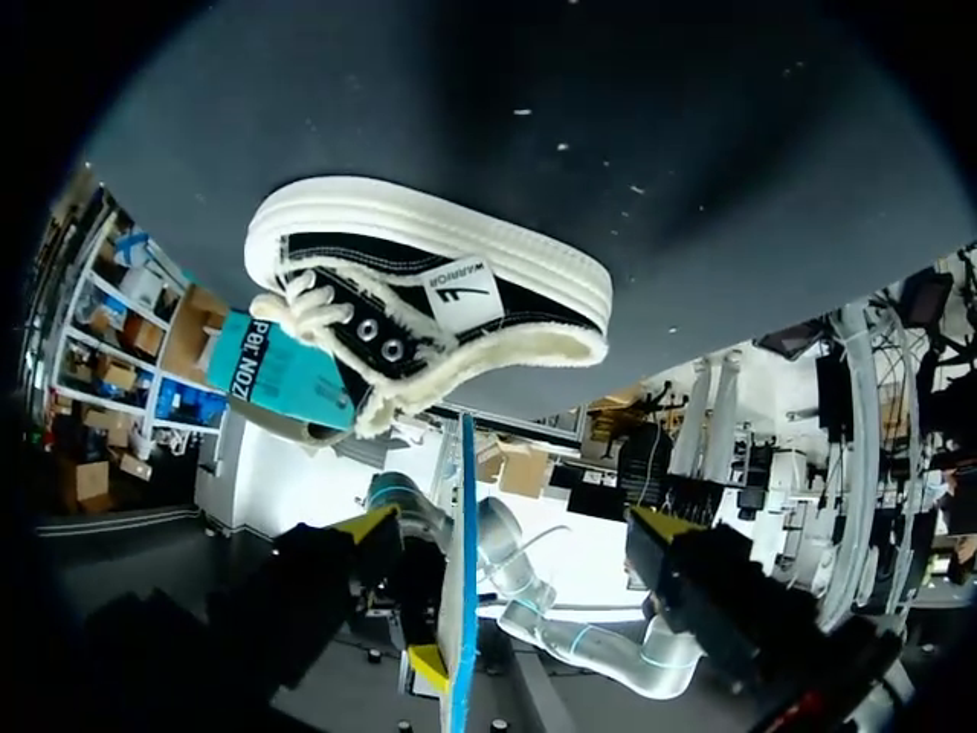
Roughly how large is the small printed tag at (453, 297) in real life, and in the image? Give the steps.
Physical size ≈ 3.4 cm
Edges: (430, 306), (495, 283)
Apparent size = √((495 - 430)² + (306 - 283)²) = 69 px
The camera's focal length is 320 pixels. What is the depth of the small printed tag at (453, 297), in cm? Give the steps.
Depth = focal length · physical size / apparent size = 320 · 3.4 / 69 = 15.8 cm
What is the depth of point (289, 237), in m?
0.136
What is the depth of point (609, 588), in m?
3.269
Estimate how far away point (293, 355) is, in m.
0.433
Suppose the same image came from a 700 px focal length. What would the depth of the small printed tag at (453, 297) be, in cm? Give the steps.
Depth = focal length · physical size / apparent size = 700 · 3.4 / 69 = 34.5 cm
